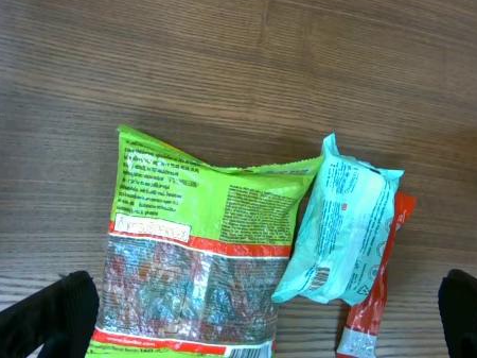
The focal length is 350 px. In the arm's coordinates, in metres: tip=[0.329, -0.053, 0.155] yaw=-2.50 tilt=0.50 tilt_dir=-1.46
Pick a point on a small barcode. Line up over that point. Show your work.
Small barcode: pixel (319, 278)
Spot straight below the gripper: (213, 210)
Gap right in the image ≈ 0.074 m
Gap up in the image ≈ -0.051 m
Image right, in the arm's axes = (cos(yaw), sin(yaw)) = (cos(-2.50), sin(-2.50)) = (-0.801, -0.598)
Image up, in the arm's axes = (-sin(yaw), cos(yaw)) = (0.598, -0.801)
Move = gap right · image right + gap up · image up = 0.074 · (-0.801, -0.598) + (-0.051) · (0.598, -0.801) = (-0.090, -0.003) m
New position = tip + move = (0.329, -0.053) + (-0.090, -0.003) = (0.239, -0.056) m
Distance to move = √((-0.090)² + (-0.003)²) = 0.090 m
Lined up before moving (within 0.02 m)? 0.090 ≥ 0.02, so no
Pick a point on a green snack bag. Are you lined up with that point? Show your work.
Green snack bag: pixel (201, 224)
Spot straight below the gripper: (213, 210)
Gap right in the image ≈ -0.007 m
Gap up in the image ≈ -0.010 m
Image right, in the arm's axes = (cos(yaw), sin(yaw)) = (cos(-2.50), sin(-2.50)) = (-0.801, -0.598)
Image up, in the arm's axes = (-sin(yaw), cos(yaw)) = (0.598, -0.801)
Move = gap right · image right + gap up · image up = -0.007 · (-0.801, -0.598) + (-0.010) · (0.598, -0.801) = (0.000, 0.012) m
New position = tip + move = (0.329, -0.053) + (0.000, 0.012) = (0.329, -0.041) m
Distance to move = √(0.000² + 0.012²) = 0.012 m
Lined up (within 0.02 m)? 0.012 < 0.02, so yes
